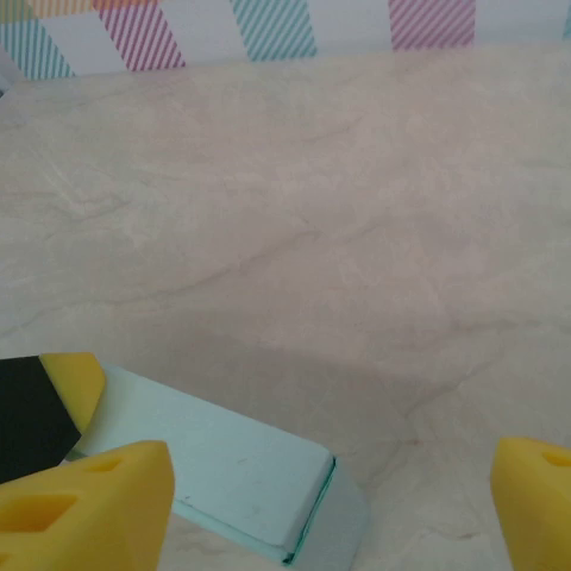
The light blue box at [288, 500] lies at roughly 7 in from the camera.
